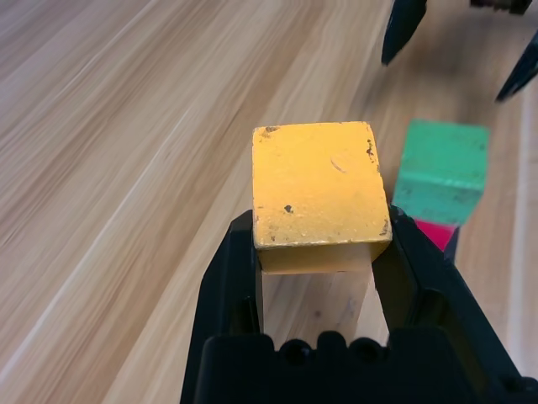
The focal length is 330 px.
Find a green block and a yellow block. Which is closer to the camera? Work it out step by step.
Green block: pixel (443, 168), depth ≈ 16.5 cm
Yellow block: pixel (322, 220), depth ≈ 9.5 cm
Compare the depths: 9.5 < 16.5
Closer to the camera: yellow block
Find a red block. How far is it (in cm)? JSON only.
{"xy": [440, 233], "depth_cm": 19.4}
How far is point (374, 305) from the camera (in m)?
0.21
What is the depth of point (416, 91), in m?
0.30
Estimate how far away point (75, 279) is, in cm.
26.6
